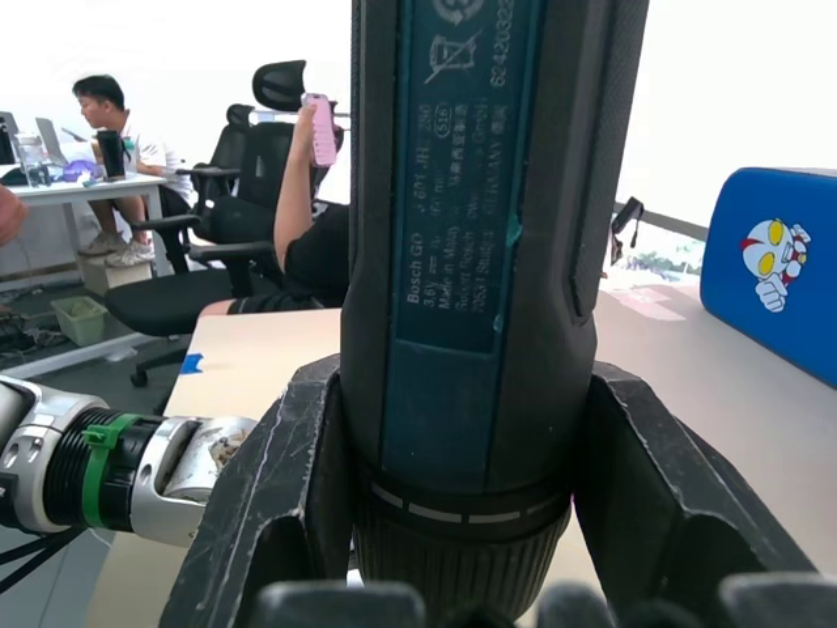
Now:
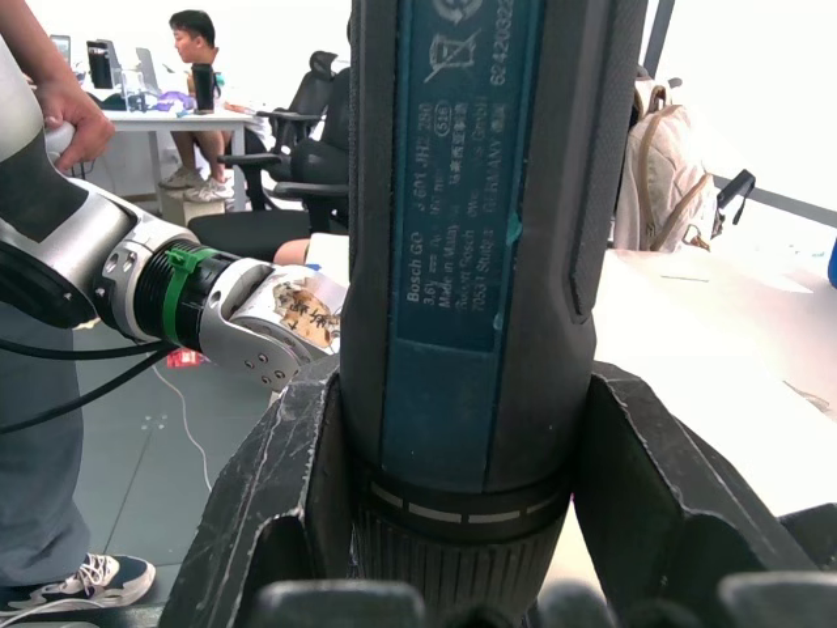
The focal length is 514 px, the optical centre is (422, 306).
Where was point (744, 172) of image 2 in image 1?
[632, 198]
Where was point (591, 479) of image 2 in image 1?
on the gripper
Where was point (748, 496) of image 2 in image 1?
on the gripper
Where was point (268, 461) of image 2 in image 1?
on the gripper
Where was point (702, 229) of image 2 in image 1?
hidden
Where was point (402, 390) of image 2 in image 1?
on the gripper
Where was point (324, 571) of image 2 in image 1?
on the gripper
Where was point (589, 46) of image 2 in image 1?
on the gripper
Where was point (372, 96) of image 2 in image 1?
on the gripper
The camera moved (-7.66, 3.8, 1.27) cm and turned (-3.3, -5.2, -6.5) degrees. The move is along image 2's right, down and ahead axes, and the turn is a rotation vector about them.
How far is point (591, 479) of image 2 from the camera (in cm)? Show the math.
In image 1: it moves with the camera, so can't triangulate
Depth ≈ 7.6 cm
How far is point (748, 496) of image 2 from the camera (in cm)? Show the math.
In image 1: it moves with the camera, so can't triangulate
Depth ≈ 5.8 cm
